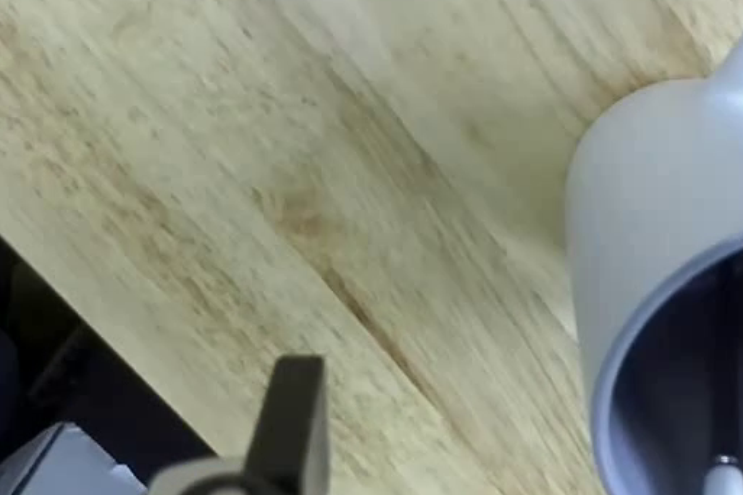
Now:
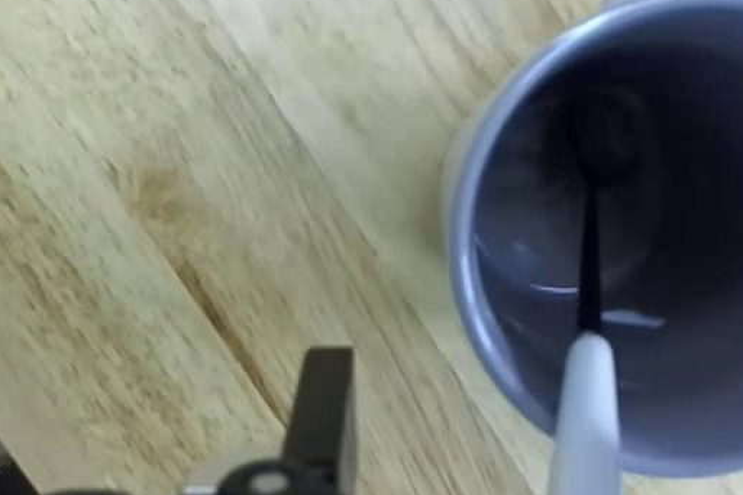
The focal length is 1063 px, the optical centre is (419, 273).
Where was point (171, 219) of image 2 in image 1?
[313, 233]
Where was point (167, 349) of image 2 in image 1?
[319, 342]
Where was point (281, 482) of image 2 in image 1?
on the gripper
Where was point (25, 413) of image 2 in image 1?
[201, 398]
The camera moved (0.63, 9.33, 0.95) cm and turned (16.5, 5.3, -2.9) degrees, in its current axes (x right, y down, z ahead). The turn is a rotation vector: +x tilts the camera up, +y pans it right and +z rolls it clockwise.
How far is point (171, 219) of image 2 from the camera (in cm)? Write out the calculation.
Match in image 1: (313, 233)
Lens distortion: small
Without the rotation = (313, 233) rotated by (-16.5, -5.3, 2.9) degrees = (201, 538)
Disparity in y = 538 − 219 = 319 px
Pixels from centre = 538 − 273 = 265 px
Depth = (focal length × move down − pixels from centre × move ahead) / disparity = (1063 × 9.33 − 265 × 0.95) / 319 = (9917.79 − 251.75) / 319 = 9666.04 / 319 = 30.3 cm
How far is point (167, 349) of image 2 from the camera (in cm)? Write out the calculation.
Match in image 1: (319, 342)
Lens distortion: small
Without the rotation = (319, 342) rotated by (-16.5, -5.3, 2.9) degrees = (197, 659)
Disparity in y = 659 − 349 = 310 px
Pixels from centre = 659 − 273 = 386 px
Depth = (focal length × move down − pixels from centre × move ahead) / disparity = (1063 × 9.33 − 386 × 0.95) / 310 = (9917.79 − 366.7) / 310 = 9551.09 / 310 = 30.8 cm
